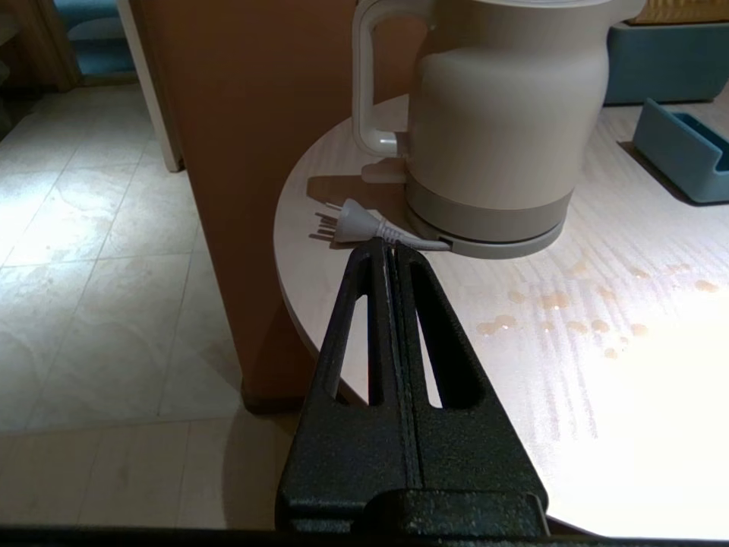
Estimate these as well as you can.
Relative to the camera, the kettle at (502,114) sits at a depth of 351 mm.
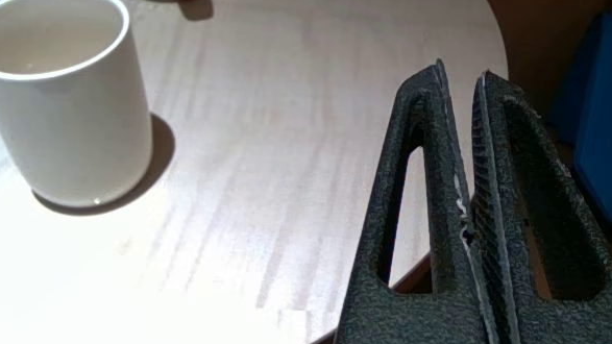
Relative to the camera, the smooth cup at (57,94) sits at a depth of 322 mm.
